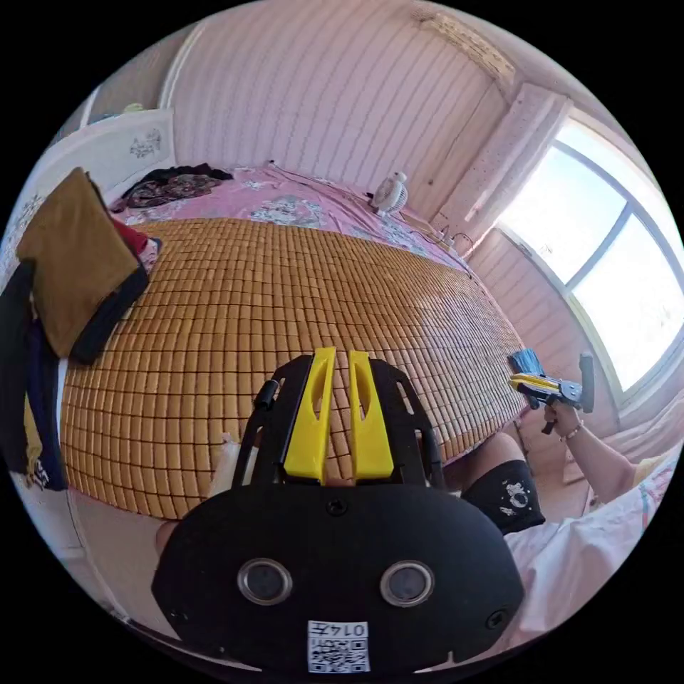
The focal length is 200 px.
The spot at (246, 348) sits 37.4 cm from the camera.
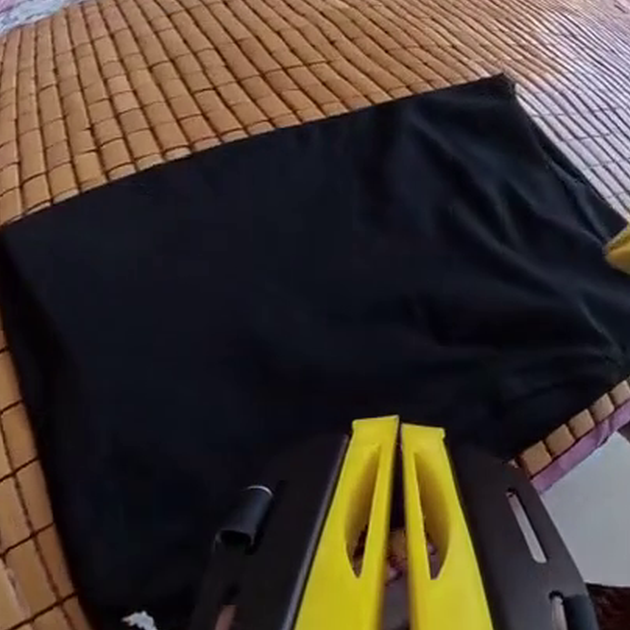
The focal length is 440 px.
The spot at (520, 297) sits 31.1 cm from the camera.
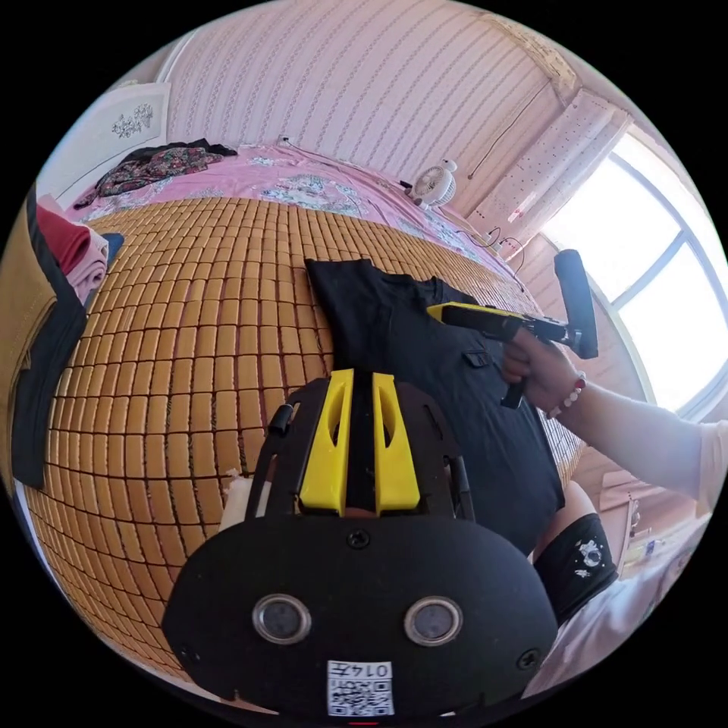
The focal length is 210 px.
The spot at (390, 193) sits 86.4 cm from the camera.
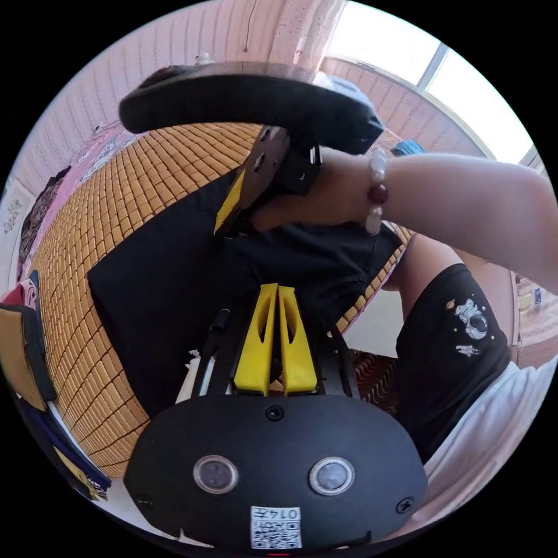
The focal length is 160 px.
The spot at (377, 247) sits 27.3 cm from the camera.
